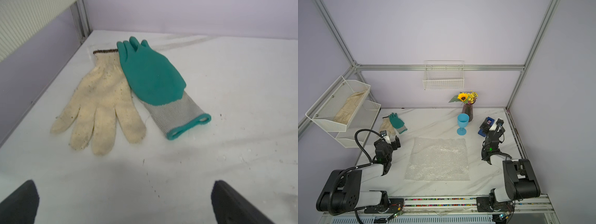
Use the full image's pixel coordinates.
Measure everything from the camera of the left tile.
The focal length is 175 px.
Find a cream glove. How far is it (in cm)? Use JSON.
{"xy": [100, 105], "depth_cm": 27.4}
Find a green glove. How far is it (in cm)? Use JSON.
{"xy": [151, 74], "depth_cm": 27.8}
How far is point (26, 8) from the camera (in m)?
0.135
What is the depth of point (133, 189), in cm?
19.4
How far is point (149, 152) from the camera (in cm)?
22.2
